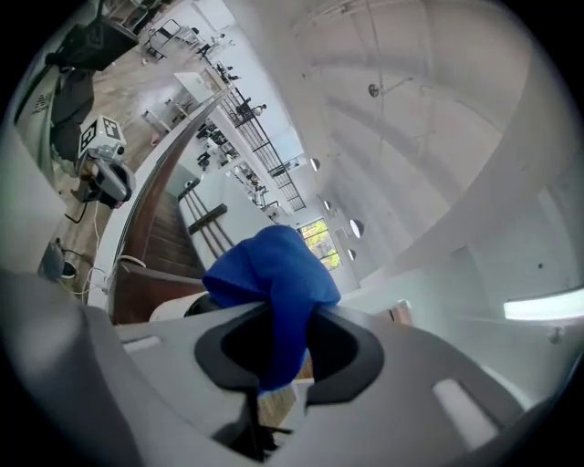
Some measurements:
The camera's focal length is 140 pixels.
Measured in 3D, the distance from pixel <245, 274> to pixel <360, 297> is 8.8 feet.
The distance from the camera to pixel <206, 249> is 6.9 feet.
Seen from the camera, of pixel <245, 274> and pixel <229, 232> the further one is pixel <229, 232>.
